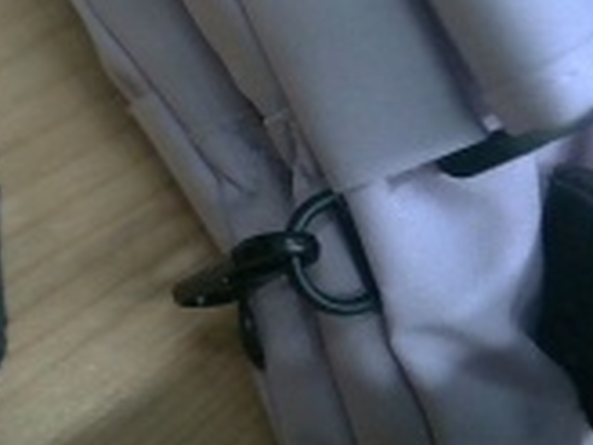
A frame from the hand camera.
1. Does the spot at pixel (381,66) or the spot at pixel (103,74) sit farther from the camera?
spot at pixel (103,74)
2. Quick check: how far is the spot at pixel (1,352) from the spot at pixel (533,435), in centimetres? Number only.
6.5
3. Is the spot at pixel (19,150) out past 20 cm from the camera? True or false?
false
4. Along the viewing direction, how far away is the spot at pixel (56,103), in centimetres? Number only.
11.6
5. What's the camera depth reading for the spot at pixel (88,229), in centimetres? Number only.
11.2
